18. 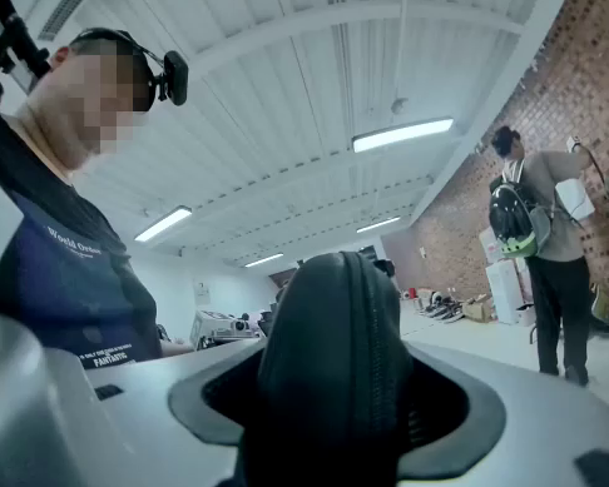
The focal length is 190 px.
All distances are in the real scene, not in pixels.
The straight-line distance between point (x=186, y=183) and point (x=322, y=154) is 1.86 metres.
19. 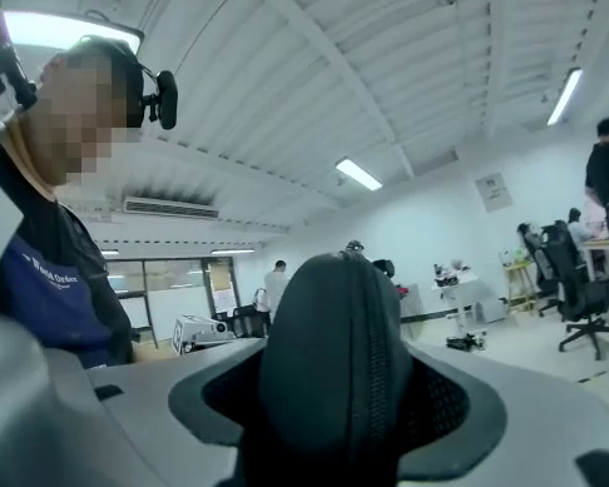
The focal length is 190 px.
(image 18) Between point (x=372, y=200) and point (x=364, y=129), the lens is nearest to point (x=364, y=129).
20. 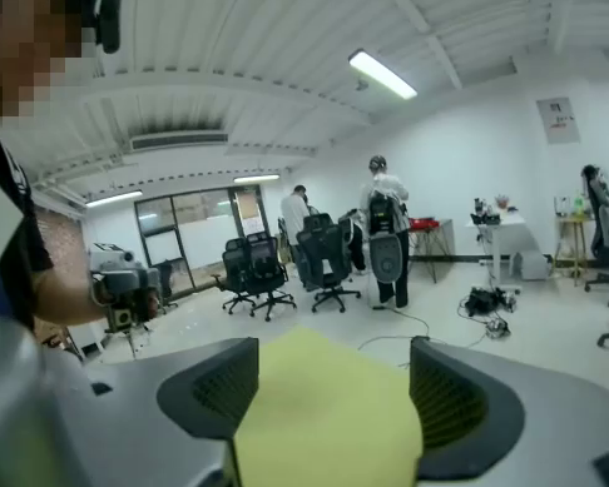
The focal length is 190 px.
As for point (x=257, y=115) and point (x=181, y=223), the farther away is point (x=181, y=223).
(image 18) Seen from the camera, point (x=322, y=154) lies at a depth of 2.44 metres.
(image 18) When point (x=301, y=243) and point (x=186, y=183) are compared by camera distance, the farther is point (x=301, y=243).
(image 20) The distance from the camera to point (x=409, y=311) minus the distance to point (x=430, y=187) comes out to -0.92 metres.
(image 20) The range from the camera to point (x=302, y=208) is 3.00 metres.
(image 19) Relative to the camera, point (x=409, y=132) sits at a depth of 2.22 metres.
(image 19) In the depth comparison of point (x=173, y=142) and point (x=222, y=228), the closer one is point (x=173, y=142).
